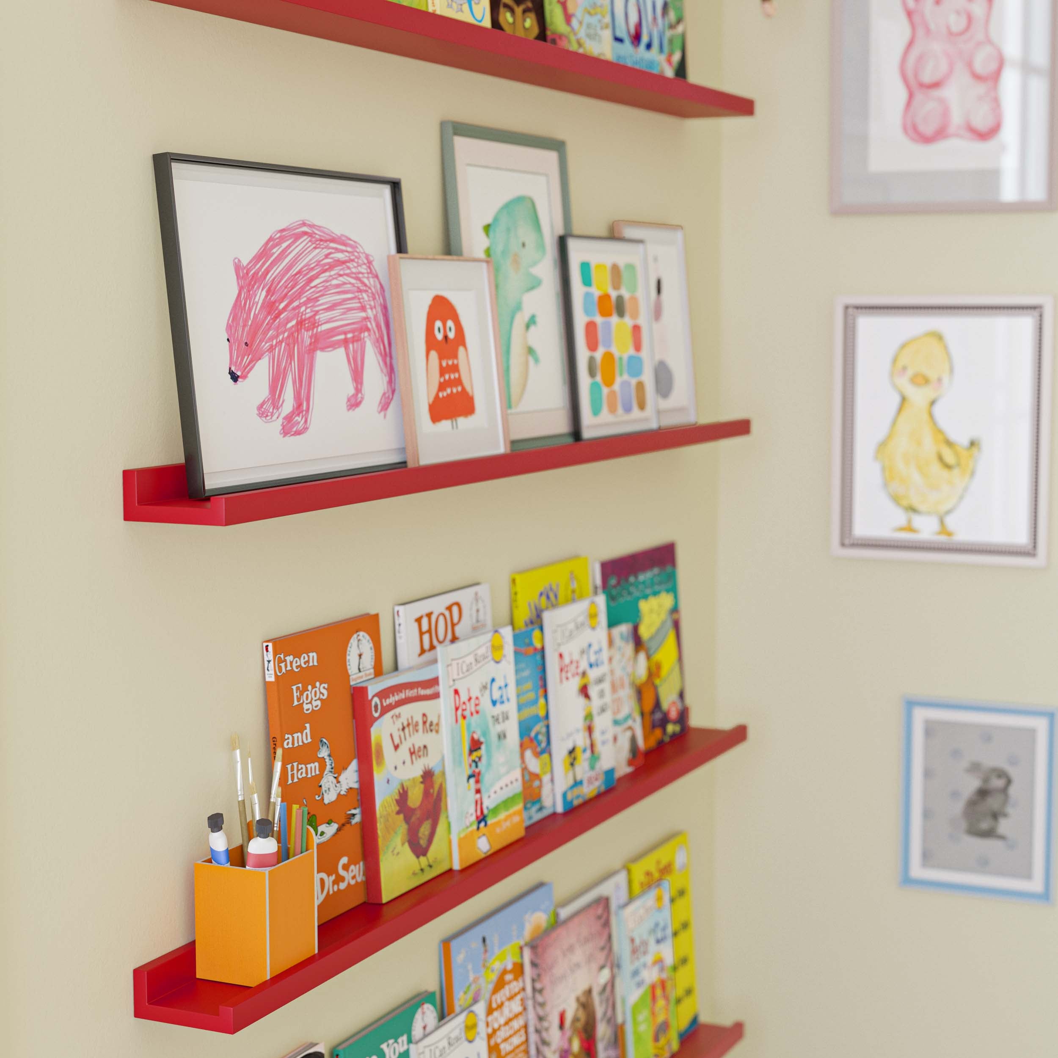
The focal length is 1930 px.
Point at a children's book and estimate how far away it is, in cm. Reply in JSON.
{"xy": [322, 743], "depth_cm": 150.1}
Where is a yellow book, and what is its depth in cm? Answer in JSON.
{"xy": [680, 918], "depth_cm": 213.8}
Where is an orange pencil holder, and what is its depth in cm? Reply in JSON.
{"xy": [254, 917], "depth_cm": 138.3}
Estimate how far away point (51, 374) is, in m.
1.310
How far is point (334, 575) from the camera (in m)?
1.548
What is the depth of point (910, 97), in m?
2.073
